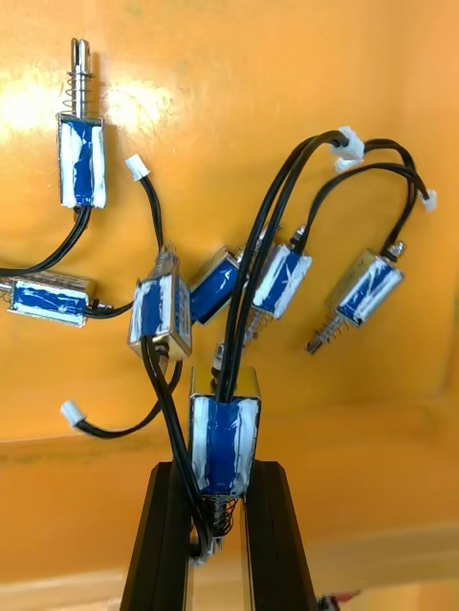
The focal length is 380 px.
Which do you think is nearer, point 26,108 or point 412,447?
point 26,108

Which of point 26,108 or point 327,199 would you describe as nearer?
point 26,108

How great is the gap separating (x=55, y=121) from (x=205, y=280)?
8.0cm

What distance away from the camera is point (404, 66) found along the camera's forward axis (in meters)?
0.140

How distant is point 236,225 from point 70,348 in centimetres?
9.1

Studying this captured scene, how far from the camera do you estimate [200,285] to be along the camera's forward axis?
155 mm

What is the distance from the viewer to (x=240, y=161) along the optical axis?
0.480 feet

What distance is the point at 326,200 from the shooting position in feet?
0.508

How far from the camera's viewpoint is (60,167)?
0.127 meters

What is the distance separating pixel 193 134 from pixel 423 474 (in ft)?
0.541

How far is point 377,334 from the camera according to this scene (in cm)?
18.0

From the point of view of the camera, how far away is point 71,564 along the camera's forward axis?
13.0cm

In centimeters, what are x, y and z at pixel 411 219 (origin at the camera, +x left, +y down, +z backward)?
(-8.2, -3.3, -16.1)

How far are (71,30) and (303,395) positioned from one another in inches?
7.04

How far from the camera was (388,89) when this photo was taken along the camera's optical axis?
0.467 feet

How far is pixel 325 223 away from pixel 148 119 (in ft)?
0.267

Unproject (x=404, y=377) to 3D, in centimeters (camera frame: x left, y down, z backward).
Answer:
(-9.4, 4.1, -19.0)

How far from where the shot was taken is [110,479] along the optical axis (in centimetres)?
16.2

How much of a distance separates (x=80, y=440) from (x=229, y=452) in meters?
0.119

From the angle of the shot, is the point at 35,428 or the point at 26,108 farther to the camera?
the point at 35,428

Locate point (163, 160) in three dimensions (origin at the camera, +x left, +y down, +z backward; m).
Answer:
(0.022, -0.052, -0.143)
